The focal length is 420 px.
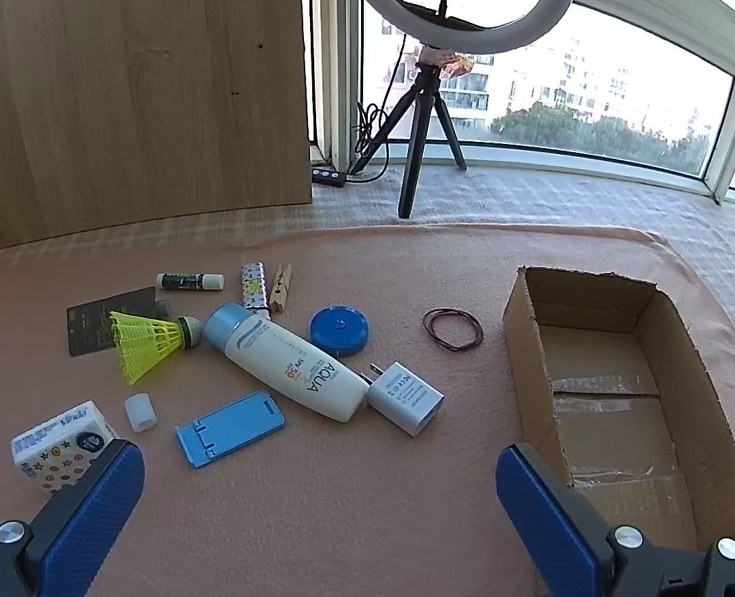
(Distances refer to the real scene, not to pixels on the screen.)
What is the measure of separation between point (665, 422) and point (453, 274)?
0.263 meters

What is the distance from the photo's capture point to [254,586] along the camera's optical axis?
20.7 cm

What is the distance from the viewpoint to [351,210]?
0.519 metres

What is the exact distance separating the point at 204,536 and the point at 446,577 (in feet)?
0.520

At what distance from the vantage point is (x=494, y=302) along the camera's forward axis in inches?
16.01

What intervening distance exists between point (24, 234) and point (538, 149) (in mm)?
849

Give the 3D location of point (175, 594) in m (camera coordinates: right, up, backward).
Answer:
(-0.115, -0.184, -0.194)

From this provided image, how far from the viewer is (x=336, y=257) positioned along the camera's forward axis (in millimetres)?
444

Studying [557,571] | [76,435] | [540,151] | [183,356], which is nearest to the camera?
[557,571]

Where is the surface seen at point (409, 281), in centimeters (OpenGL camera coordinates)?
(4.2, 1.7, -42.0)

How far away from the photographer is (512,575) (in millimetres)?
219

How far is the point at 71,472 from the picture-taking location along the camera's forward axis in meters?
0.225

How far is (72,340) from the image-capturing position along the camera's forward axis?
327mm

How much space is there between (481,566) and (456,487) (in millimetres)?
60

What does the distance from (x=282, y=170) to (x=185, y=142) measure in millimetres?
125

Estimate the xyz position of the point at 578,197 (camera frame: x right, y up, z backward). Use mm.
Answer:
(345, 165, -610)

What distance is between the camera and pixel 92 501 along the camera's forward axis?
0.220 feet

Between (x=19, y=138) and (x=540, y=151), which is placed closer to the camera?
(x=19, y=138)

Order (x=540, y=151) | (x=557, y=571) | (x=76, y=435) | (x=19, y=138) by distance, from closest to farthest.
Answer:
1. (x=557, y=571)
2. (x=76, y=435)
3. (x=19, y=138)
4. (x=540, y=151)

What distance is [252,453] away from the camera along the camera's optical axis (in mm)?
276

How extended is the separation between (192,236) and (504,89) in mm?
535

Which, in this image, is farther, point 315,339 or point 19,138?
point 19,138

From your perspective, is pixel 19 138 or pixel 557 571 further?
pixel 19 138
